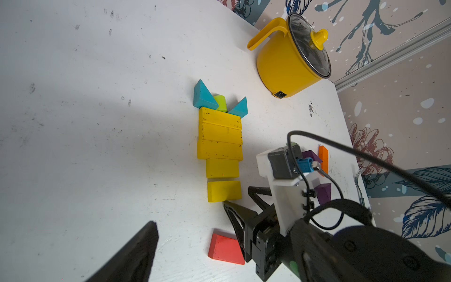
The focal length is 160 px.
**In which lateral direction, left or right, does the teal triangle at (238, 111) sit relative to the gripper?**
right

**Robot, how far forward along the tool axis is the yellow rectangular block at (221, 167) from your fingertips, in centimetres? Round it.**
approximately 16 cm

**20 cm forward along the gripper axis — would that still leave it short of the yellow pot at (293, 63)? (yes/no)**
yes

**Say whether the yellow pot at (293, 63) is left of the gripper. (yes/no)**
no

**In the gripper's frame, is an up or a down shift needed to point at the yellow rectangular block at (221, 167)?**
down

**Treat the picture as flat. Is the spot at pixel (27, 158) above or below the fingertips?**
above

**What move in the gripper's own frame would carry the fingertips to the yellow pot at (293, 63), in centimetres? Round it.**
right 16 cm, up 7 cm, forward 34 cm

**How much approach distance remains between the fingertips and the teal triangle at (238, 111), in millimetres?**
approximately 246 mm

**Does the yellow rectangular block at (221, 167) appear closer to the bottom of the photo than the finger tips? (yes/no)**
no

